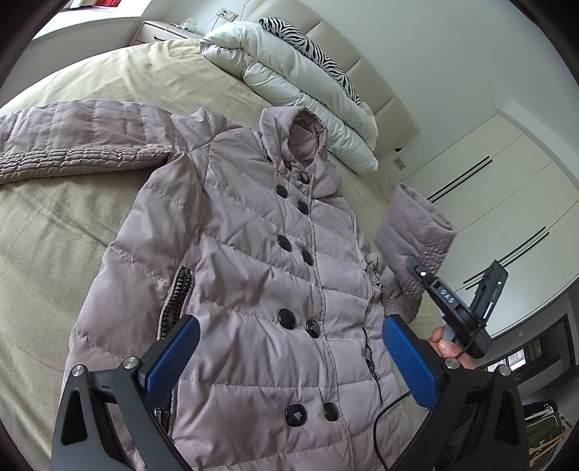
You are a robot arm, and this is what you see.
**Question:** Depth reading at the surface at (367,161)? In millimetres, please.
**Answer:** Roughly 900 mm from the viewpoint.

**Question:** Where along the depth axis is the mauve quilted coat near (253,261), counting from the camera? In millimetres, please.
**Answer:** Maybe 242 mm.

